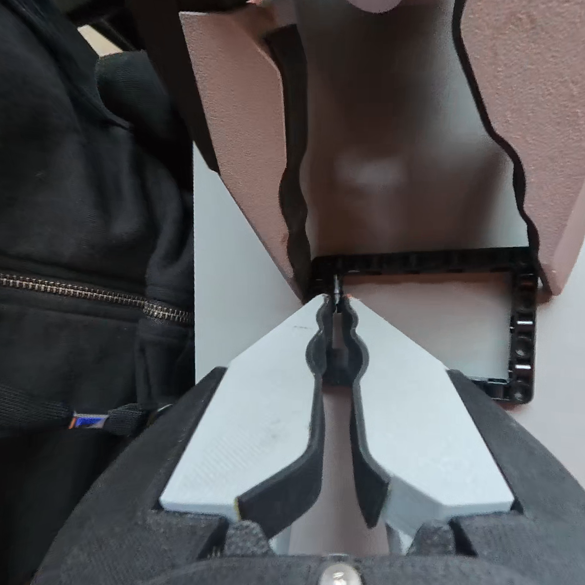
Query: Is pixel x=416, y=238 set back farther from the camera than pixel x=202, y=369?
[1] No
[2] Yes
Result: [1]
Query: Is pixel x=53, y=446 set back farther from the camera than pixel x=575, y=218?
[1] No
[2] Yes
Result: [2]
Query: Is pixel x=18, y=485 set back farther from the camera than pixel x=455, y=538?
[1] Yes
[2] No
Result: [1]
Query: Pixel x=358, y=236 closer than 7 cm to the lens?
[1] Yes
[2] No
Result: [2]
Query: How far apart are pixel x=455, y=538 and pixel x=53, y=446 in real space, point to point?
[1] 38.7 cm
[2] 20.6 cm
Result: [2]
Query: how far pixel x=358, y=236 from pixel x=416, y=238
[1] 2.5 cm
[2] 4.2 cm
Result: [1]
